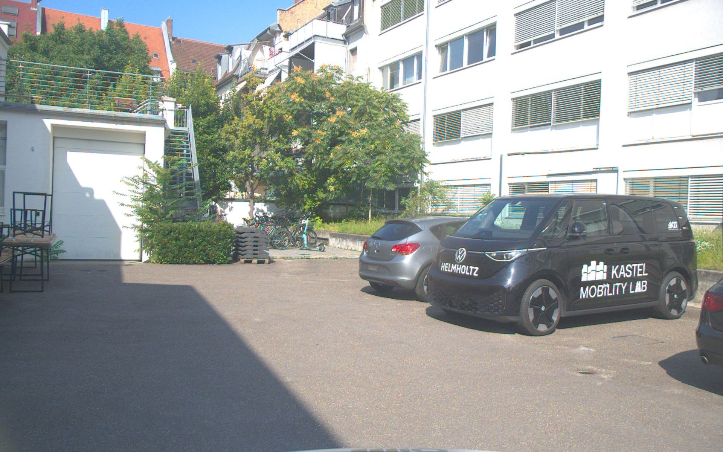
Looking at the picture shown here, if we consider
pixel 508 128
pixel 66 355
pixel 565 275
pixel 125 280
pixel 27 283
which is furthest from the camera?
pixel 508 128

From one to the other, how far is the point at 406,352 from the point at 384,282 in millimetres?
4275

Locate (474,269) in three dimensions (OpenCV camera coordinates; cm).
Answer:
(147, 62, 833)

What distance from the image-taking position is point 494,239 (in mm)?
8600

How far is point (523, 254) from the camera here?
8.10 metres

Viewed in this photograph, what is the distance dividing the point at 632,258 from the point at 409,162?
16.1m

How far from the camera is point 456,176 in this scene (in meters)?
26.2

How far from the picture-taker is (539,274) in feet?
27.2

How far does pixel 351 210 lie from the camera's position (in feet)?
91.4

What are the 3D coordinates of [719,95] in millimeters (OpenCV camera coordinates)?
(9683, -3320, 16743)

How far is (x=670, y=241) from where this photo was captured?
949cm

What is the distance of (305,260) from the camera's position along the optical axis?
1870 cm

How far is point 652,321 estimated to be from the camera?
369 inches

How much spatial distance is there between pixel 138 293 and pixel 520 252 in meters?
6.25

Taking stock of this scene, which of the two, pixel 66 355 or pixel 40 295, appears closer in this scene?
pixel 66 355

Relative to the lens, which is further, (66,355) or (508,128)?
(508,128)

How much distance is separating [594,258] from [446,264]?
208cm

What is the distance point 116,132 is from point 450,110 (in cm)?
1434

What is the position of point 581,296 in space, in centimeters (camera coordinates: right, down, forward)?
(301, 100, 857)

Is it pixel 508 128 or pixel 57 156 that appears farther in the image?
pixel 508 128

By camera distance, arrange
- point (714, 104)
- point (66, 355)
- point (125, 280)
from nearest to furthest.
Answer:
point (66, 355) → point (125, 280) → point (714, 104)

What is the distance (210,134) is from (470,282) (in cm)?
2327

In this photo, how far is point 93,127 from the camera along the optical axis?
675 inches
